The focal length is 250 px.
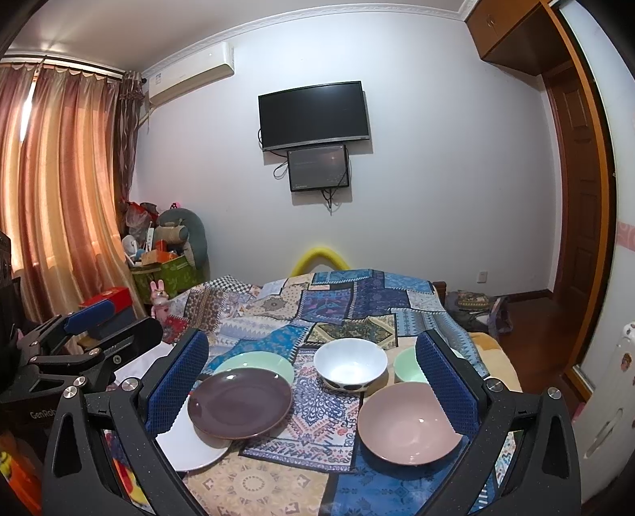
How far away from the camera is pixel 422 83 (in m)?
1.36

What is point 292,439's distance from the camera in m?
0.31

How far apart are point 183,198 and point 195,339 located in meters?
2.11

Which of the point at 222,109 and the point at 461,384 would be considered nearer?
the point at 461,384

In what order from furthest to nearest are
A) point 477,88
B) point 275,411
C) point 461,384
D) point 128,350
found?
point 477,88, point 275,411, point 128,350, point 461,384

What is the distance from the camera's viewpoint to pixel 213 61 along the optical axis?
1.38 meters

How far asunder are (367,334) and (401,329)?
0.10m

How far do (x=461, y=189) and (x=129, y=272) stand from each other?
2545 mm

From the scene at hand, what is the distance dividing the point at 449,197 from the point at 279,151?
1.25 meters

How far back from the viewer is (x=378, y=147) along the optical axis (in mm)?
1545

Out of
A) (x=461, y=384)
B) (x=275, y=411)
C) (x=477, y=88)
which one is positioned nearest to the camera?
(x=461, y=384)

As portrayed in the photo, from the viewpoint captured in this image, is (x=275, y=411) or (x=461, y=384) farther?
(x=275, y=411)

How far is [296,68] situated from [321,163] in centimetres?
81.1

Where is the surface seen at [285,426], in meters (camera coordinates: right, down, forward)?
(-0.051, 0.278, 0.341)

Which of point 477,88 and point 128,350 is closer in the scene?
point 128,350

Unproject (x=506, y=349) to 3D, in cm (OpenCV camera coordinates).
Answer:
(120.8, 56.9, 115.5)

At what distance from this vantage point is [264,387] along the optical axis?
0.42 meters

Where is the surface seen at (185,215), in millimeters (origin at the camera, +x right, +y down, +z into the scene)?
(-1048, -342, 1758)

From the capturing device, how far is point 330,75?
1.44 m

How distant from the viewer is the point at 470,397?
66 millimetres

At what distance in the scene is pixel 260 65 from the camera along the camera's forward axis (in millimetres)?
1472

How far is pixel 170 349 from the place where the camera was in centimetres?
74.9

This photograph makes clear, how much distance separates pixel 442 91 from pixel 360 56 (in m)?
0.65
